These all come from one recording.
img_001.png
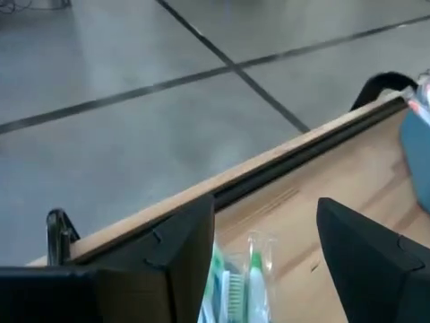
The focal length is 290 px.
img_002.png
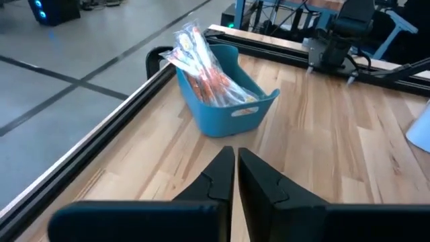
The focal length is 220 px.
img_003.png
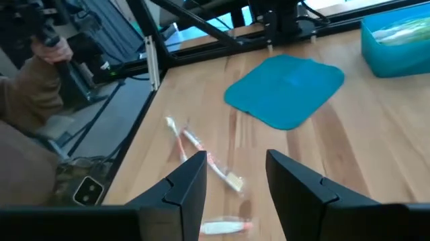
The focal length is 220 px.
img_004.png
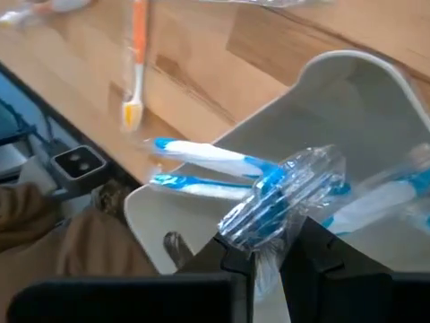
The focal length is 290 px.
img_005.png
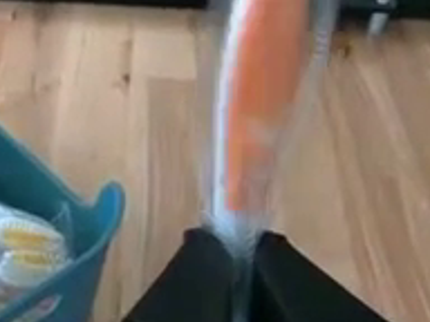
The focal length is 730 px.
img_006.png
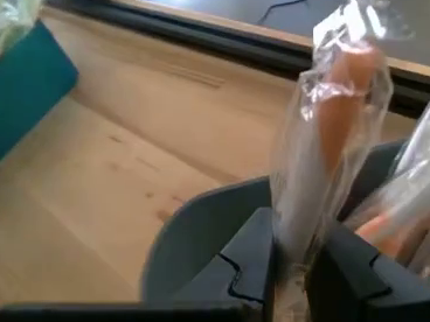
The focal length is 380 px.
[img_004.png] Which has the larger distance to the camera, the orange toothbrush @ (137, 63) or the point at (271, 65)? The orange toothbrush @ (137, 63)
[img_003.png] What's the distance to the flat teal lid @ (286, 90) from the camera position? Approximately 44 centimeters
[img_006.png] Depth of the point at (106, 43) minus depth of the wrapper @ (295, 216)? Approximately 34 centimeters
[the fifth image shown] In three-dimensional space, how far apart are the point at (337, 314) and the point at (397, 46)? Approximately 51 centimeters
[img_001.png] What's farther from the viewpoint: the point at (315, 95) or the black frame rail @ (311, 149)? The point at (315, 95)
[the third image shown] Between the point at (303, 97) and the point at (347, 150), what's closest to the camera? The point at (347, 150)
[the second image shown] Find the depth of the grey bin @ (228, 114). Approximately 34 centimeters
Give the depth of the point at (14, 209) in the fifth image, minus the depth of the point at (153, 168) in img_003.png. -5 centimeters
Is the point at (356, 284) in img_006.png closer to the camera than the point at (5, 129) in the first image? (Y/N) Y
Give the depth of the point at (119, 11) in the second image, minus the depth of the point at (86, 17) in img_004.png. 316 centimeters
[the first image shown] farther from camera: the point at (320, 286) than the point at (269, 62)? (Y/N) N
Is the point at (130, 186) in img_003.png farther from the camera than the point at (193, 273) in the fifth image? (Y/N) Y
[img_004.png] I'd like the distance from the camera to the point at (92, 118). Approximately 35 centimeters
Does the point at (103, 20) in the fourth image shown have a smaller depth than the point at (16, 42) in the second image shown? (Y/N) Y
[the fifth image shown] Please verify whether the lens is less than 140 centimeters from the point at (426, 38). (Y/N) Y
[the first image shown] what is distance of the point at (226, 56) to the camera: Approximately 233 centimeters
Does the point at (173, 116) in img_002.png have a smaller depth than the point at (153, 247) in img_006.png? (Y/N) N
